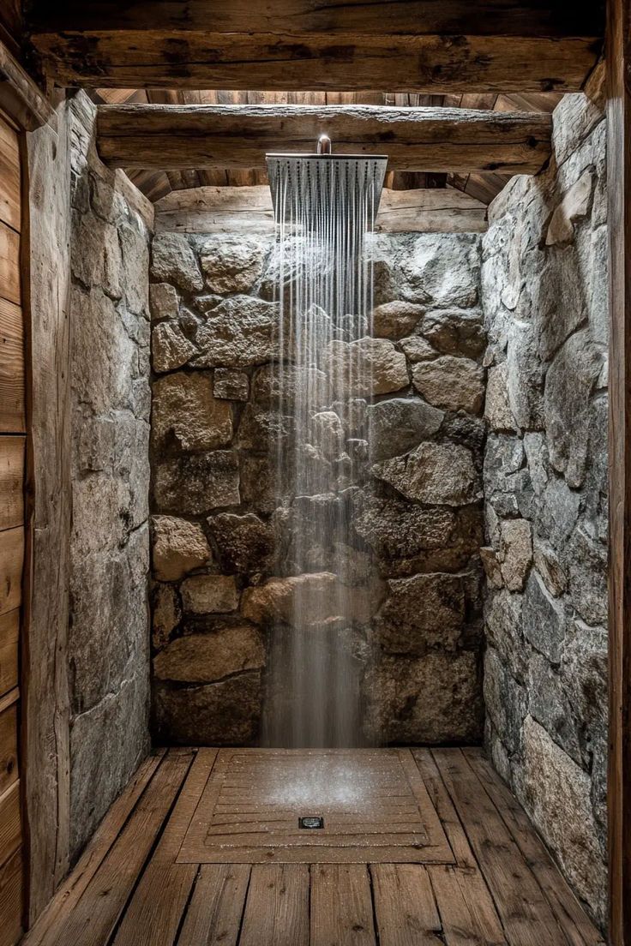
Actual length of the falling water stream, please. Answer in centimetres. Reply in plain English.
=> About 221 centimetres.
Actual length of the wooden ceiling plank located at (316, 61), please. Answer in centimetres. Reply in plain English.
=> About 138 centimetres.
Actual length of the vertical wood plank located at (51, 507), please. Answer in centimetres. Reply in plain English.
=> About 209 centimetres.
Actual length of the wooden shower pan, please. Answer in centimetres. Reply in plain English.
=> About 75 centimetres.
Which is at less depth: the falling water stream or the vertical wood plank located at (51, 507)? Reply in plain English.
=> It's the vertical wood plank.
